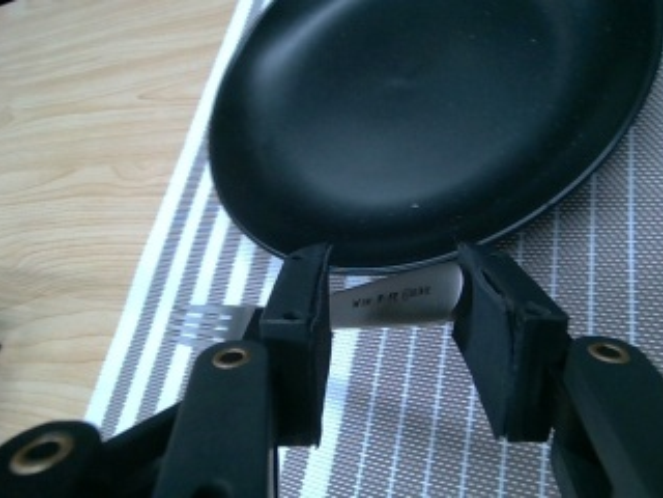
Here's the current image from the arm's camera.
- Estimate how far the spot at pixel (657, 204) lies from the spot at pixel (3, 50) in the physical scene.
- Around 62.3 centimeters, point to point.
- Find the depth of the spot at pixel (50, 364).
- That's 27.7 centimeters.
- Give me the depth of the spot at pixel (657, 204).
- 15.7 centimeters from the camera.
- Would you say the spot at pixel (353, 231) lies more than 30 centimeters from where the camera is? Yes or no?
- No
